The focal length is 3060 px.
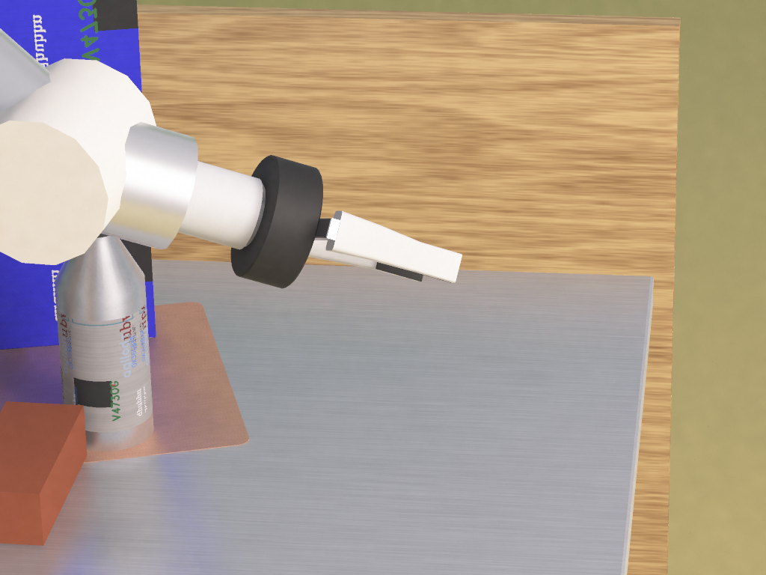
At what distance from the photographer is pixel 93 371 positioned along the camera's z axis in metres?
2.104

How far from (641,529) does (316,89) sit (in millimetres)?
498

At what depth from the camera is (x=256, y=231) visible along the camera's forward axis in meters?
1.735

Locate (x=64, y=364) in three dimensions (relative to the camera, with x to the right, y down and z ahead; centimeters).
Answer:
(-22.0, 5.4, 211.8)

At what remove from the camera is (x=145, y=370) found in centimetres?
212.5

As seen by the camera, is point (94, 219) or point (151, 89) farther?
point (151, 89)

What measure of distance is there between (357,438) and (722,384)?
70.90 inches

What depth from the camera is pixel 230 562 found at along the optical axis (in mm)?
1992

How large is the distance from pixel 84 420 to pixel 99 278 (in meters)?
0.104

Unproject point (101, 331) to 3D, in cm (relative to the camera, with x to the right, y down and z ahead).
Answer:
(-19.2, 3.0, 209.1)

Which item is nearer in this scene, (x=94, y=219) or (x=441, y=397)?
(x=94, y=219)

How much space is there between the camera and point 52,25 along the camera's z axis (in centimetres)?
217.4

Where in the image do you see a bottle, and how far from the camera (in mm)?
[105, 344], 2095 mm

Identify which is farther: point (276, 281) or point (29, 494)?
point (29, 494)

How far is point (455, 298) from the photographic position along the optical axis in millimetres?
2342

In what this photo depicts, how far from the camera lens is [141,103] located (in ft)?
5.676

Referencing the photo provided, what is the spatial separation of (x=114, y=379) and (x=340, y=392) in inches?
7.19

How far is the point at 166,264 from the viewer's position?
2.408 metres
